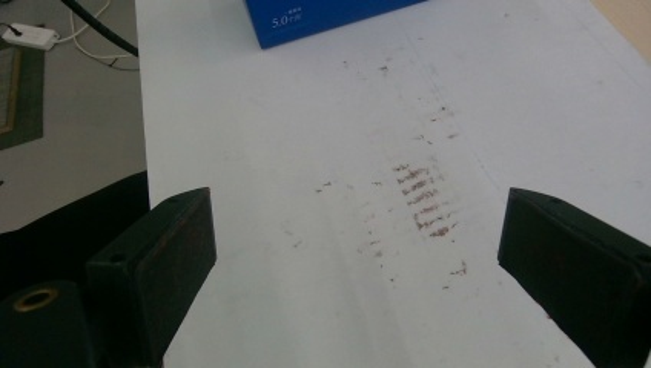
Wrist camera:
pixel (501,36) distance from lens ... 0.360 m
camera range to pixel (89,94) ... 1.246 m
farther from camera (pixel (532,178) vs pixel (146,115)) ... pixel (146,115)
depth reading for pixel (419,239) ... 0.279 m
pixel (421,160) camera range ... 0.307 m
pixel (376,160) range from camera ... 0.311 m
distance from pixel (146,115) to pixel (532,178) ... 0.384 m
